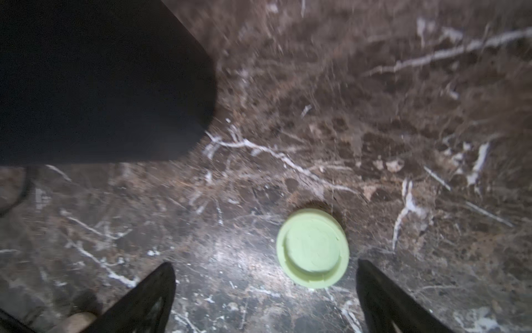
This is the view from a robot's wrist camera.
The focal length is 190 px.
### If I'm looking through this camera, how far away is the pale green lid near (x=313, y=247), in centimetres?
21.6 centimetres

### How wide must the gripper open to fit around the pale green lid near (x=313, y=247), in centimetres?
7.9 centimetres

